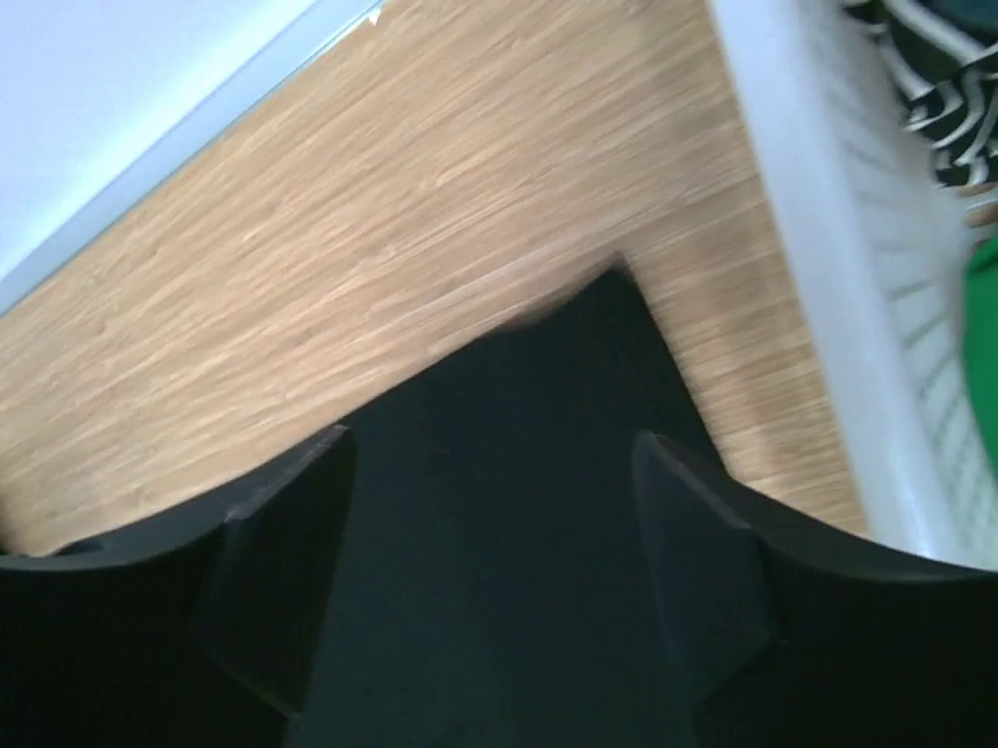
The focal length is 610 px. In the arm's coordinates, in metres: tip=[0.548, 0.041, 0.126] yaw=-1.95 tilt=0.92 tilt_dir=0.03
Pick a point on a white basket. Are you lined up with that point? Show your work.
White basket: at (878, 242)
Going straight down, the gripper lands at: (616, 408)
Offset right in the picture ~ 0.081 m
Offset up in the picture ~ 0.046 m
Picture right, in the arm's axes = (cos(yaw), sin(yaw)) = (cos(-1.95), sin(-1.95)) = (-0.370, -0.929)
Picture up, in the arm's axes = (-sin(yaw), cos(yaw)) = (0.929, -0.370)
Move = offset right * picture right + offset up * picture up = 0.081 * (-0.370, -0.929) + 0.046 * (0.929, -0.370) = (0.013, -0.092) m
Goal = tip + move = (0.548, 0.041) + (0.013, -0.092) = (0.561, -0.051) m
Length of the move = sqrt(0.013**2 + (-0.092)**2) = 0.093 m
Lined up (within 0.02 m)? 0.093 >= 0.02, so no
